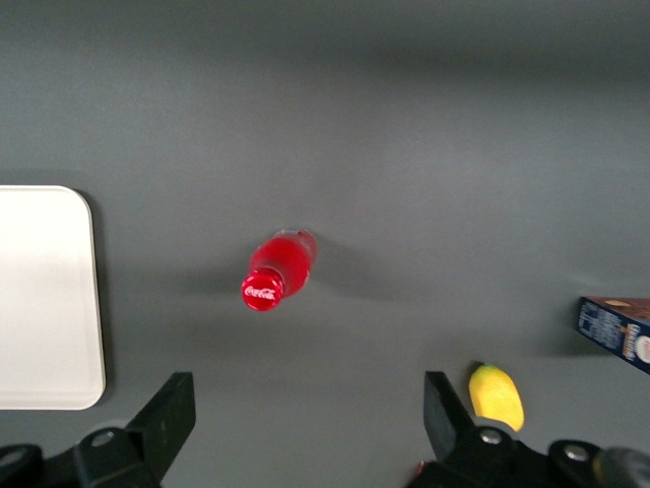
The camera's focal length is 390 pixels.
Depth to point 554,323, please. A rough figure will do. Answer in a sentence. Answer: It's about 450 millimetres away.
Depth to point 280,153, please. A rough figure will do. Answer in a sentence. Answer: It's about 418 millimetres away.
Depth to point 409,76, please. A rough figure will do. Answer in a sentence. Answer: It's about 409 millimetres away.
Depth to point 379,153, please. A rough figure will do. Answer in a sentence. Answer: It's about 419 millimetres away.
